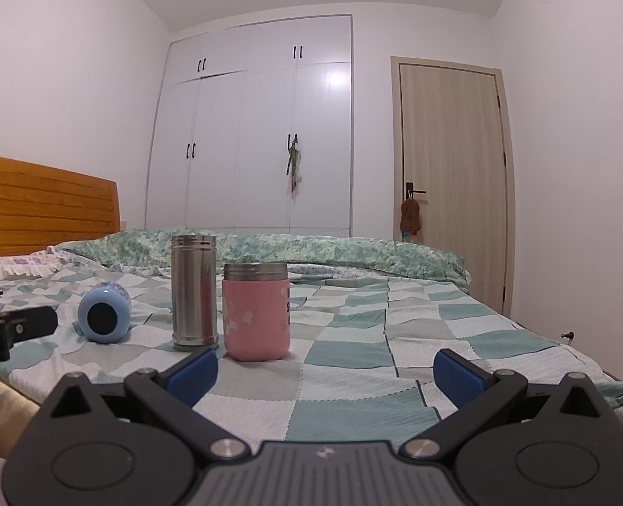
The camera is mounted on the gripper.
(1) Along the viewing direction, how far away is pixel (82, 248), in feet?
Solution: That's 4.2 feet.
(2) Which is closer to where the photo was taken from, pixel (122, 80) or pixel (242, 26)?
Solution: Pixel (122, 80).
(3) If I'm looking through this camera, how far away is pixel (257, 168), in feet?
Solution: Looks like 7.8 feet.
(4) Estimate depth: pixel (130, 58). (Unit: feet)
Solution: It's roughly 6.8 feet from the lens.
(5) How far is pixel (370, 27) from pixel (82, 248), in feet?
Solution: 8.5 feet or so.
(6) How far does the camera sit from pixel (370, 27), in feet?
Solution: It's roughly 7.4 feet from the lens.
